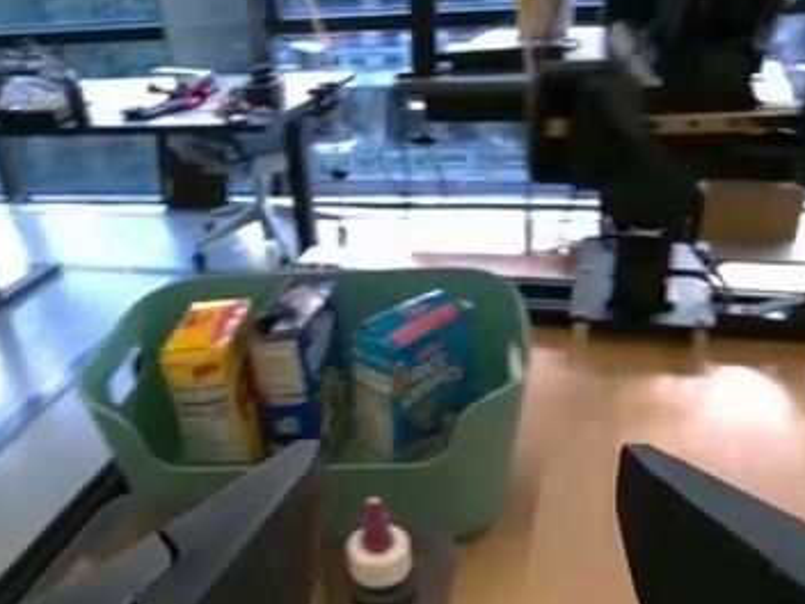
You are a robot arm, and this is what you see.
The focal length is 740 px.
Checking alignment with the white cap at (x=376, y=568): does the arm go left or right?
I'm going with left.
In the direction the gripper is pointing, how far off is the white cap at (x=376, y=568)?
The white cap at (x=376, y=568): 7.1in.
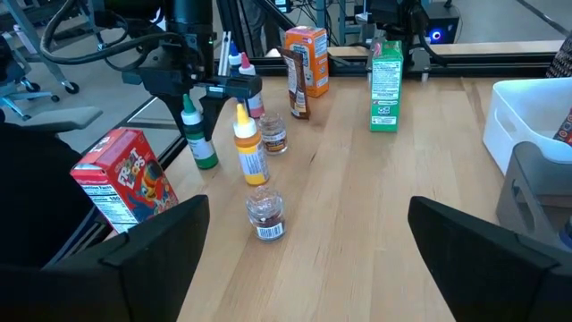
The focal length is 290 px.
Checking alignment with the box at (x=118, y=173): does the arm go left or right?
I'm going with left.
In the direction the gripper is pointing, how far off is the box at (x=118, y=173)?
The box at (x=118, y=173): 6.8in.
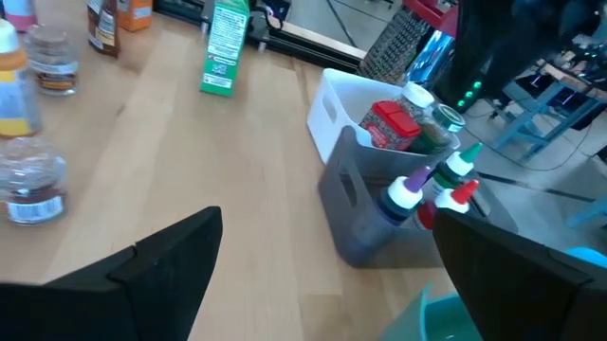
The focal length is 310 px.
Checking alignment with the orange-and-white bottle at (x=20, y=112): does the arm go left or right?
I'm going with left.
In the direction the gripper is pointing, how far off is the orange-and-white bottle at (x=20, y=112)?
The orange-and-white bottle at (x=20, y=112): 6.3in.
